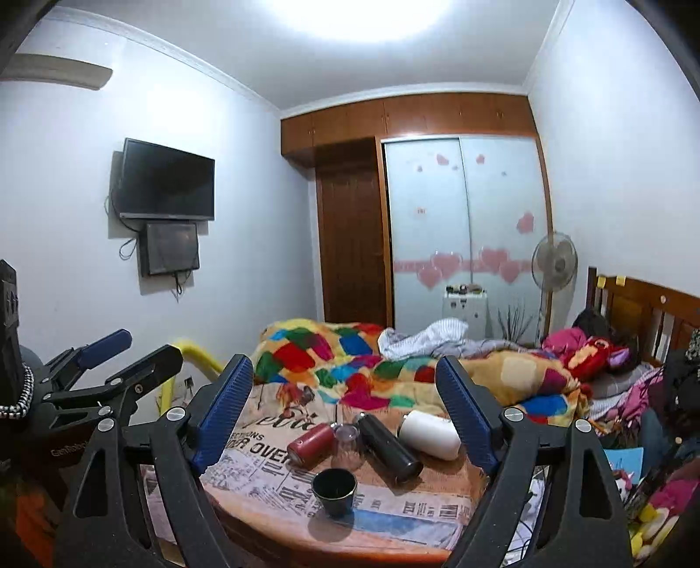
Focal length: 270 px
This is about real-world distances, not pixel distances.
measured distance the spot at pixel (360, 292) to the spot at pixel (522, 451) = 3.12 meters
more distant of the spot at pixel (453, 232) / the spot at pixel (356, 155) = the spot at pixel (356, 155)
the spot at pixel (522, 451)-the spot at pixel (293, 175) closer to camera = the spot at pixel (522, 451)
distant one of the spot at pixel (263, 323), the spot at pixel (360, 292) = the spot at pixel (360, 292)
